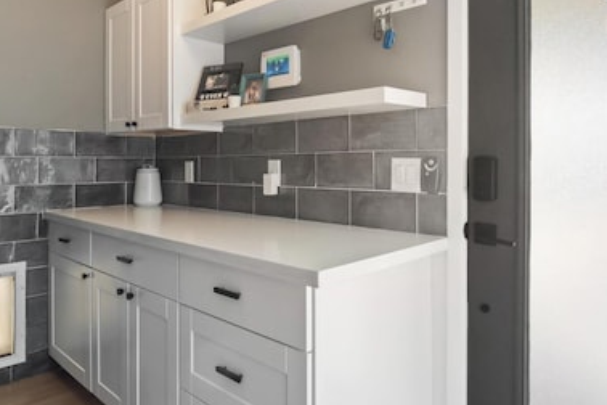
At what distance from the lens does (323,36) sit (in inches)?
80.7

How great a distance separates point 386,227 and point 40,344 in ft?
7.00

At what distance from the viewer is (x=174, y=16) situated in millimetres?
2402

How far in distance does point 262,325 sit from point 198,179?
5.27ft

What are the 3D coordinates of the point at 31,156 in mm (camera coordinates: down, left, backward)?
(-265, 1534, -2663)

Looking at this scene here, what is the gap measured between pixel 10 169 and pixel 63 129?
0.37 meters

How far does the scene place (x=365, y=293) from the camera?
1.41 m

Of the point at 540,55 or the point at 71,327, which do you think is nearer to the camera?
the point at 540,55

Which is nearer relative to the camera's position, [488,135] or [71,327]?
[488,135]

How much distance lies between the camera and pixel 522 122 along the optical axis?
150cm

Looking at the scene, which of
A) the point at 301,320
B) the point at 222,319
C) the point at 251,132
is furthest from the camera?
the point at 251,132

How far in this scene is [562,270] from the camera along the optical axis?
1.49 m

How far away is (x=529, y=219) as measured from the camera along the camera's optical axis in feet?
5.02

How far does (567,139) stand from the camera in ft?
4.73

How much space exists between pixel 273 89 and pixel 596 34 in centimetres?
136

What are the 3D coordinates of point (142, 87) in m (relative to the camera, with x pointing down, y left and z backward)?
(-0.65, 0.91, -2.62)

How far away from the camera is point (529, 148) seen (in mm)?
1508

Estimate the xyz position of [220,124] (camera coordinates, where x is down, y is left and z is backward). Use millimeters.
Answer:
(-429, 448, -2544)

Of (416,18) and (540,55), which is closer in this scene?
(540,55)

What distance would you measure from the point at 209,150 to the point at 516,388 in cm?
191

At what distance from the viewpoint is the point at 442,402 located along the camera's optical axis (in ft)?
5.75

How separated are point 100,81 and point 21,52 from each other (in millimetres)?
454

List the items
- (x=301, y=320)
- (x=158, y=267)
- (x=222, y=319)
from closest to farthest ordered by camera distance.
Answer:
(x=301, y=320), (x=222, y=319), (x=158, y=267)
